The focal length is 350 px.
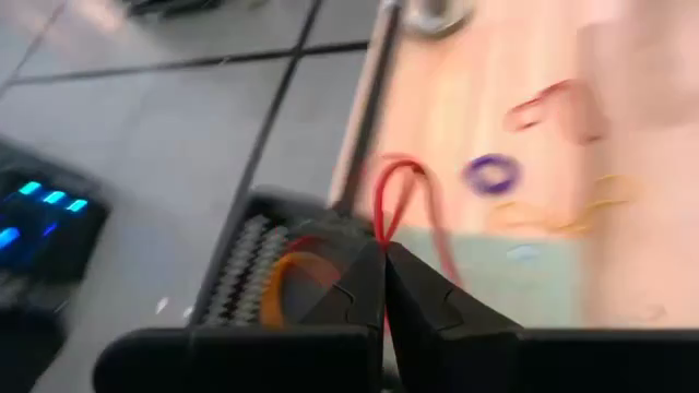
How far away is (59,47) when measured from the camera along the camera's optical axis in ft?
11.142

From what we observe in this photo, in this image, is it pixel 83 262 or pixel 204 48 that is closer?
pixel 83 262

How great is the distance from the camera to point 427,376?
0.212 ft

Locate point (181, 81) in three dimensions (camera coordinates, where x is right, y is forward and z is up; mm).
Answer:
(-1150, 2369, 800)

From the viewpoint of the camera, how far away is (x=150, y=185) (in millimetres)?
2047

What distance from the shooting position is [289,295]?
273 millimetres

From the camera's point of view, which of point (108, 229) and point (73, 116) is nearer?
point (108, 229)

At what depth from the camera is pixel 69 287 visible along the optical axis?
1.940m

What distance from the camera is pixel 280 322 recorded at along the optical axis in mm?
266

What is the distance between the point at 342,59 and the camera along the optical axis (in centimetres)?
184.9

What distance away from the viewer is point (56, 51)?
11.055ft

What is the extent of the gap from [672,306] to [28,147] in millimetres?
3862

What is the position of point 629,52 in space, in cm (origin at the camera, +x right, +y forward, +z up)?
(32.1, 40.5, 17.0)

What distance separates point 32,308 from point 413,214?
233.4 cm

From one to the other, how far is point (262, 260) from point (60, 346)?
7.155 ft

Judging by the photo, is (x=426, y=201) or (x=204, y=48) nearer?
(x=426, y=201)

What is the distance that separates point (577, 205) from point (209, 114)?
2.120 metres
